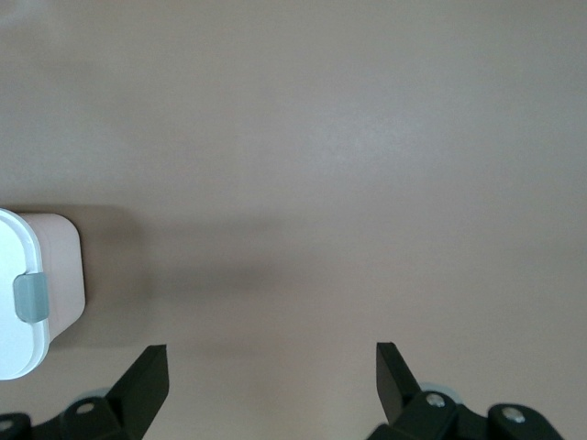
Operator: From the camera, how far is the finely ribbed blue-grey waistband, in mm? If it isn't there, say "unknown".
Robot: unknown
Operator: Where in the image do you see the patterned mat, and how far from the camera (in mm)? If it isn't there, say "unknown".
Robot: unknown
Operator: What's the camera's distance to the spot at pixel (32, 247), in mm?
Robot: 465 millimeters
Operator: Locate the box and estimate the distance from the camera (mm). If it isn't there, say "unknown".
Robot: (37, 293), 466 millimeters
